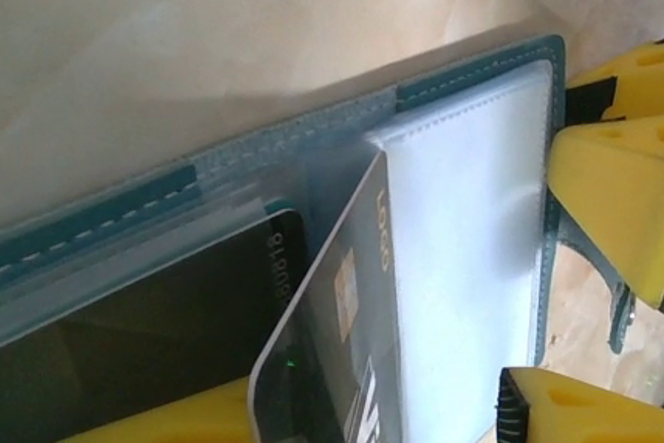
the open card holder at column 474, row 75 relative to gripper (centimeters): right by 1.3; up by 3.3; forward by 5.8
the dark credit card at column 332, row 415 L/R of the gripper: left
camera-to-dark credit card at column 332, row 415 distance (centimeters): 8.5
